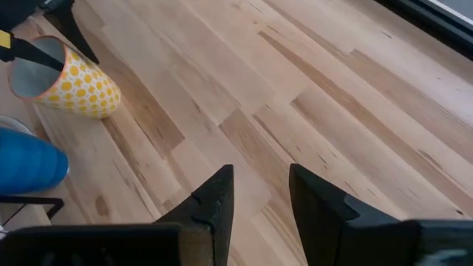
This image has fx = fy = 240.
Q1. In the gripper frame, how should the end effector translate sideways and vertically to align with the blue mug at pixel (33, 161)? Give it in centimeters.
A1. left: 27.7 and down: 8.5

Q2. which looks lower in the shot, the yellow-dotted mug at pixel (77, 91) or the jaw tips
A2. the jaw tips

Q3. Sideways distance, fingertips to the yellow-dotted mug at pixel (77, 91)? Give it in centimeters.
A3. left: 21.6

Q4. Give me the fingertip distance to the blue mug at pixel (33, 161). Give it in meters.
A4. 0.340

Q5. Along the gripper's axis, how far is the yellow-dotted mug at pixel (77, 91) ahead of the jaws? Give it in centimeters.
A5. 20.3

